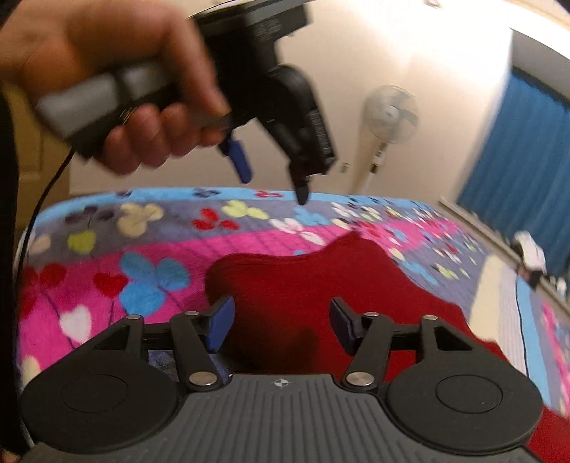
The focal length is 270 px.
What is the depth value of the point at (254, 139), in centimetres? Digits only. 138.9
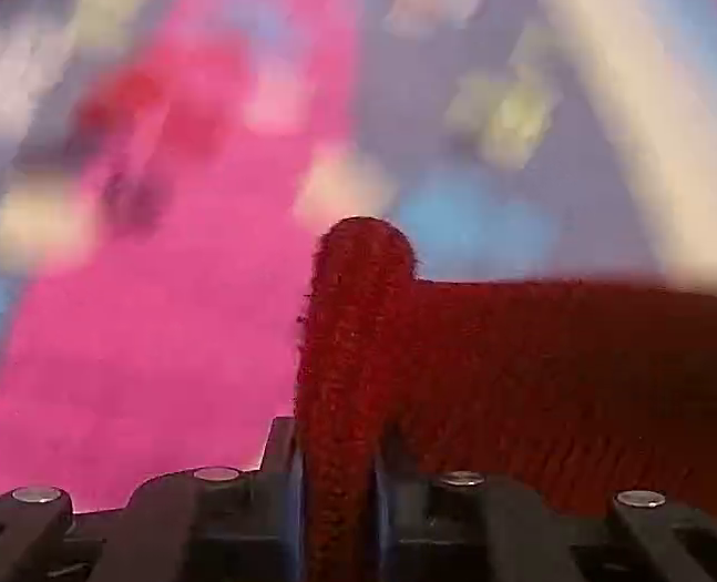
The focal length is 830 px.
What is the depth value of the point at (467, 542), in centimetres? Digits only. 10.0
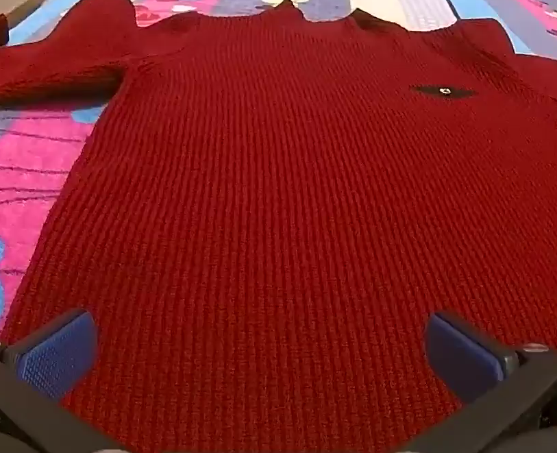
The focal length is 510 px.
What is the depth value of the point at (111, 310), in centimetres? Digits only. 24.1
